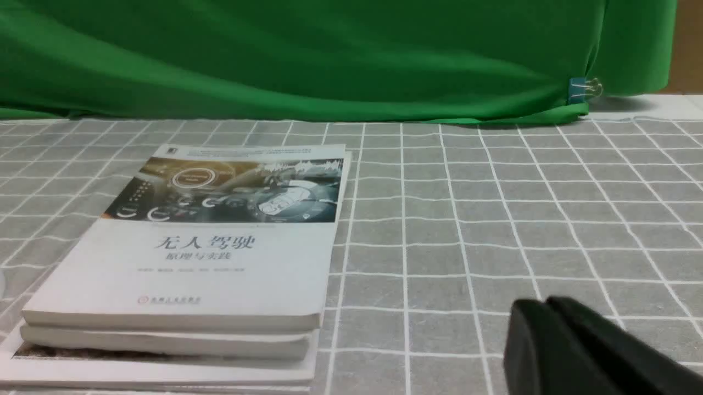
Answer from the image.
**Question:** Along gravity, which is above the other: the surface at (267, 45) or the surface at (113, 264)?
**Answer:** The surface at (267, 45).

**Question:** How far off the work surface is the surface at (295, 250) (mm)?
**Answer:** 30 mm.

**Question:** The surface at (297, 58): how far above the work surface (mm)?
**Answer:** 76 mm.

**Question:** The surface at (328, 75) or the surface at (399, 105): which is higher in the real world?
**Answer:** The surface at (328, 75).

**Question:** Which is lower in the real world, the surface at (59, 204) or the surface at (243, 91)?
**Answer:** The surface at (59, 204).

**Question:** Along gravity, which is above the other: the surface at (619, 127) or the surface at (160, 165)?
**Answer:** The surface at (160, 165).

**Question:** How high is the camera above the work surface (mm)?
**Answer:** 250 mm.

